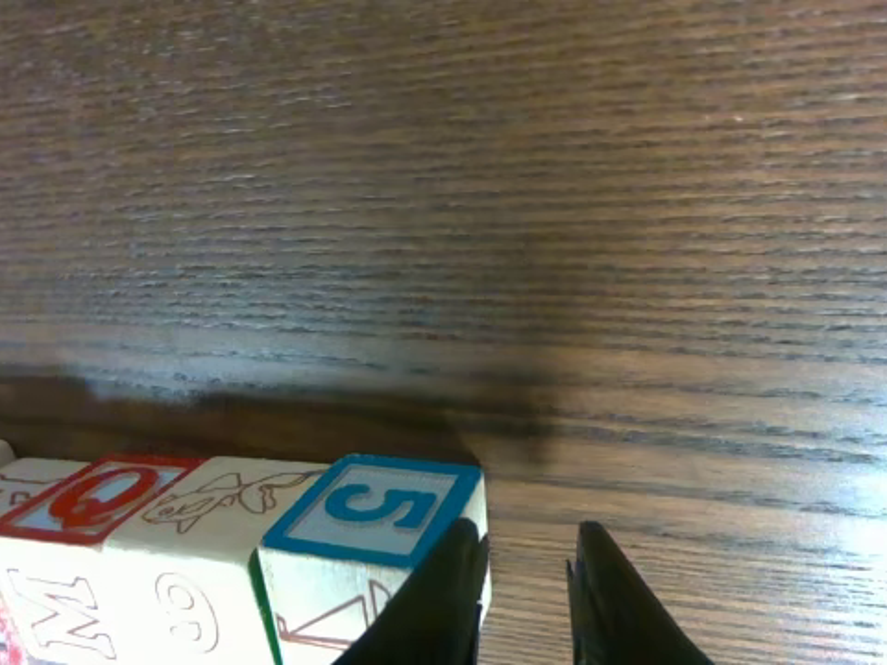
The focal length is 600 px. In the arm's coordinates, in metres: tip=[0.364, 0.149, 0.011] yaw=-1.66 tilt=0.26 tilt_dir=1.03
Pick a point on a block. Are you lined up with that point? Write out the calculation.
Block: at (340, 551)
Spot straight below the gripper: (546, 484)
Offset right in the picture ≈ -0.027 m
Offset up in the picture ≈ 0.000 m
Picture right, in the arm's axes = (cos(yaw), sin(yaw)) = (cos(-1.66), sin(-1.66)) = (-0.089, -0.996)
Picture up, in the arm's axes = (-sin(yaw), cos(yaw)) = (0.996, -0.089)
Move = offset right × picture right + offset up × picture up = -0.027 × (-0.089, -0.996) + 0.000 × (0.996, -0.089) = (0.002, 0.027) m
Goal = tip + move = (0.364, 0.149) + (0.002, 0.027) = (0.366, 0.176) m
Distance to move = √(0.002² + 0.027²) = 0.027 m
Lined up (within 0.02 m)? 0.027 ≥ 0.02, so no
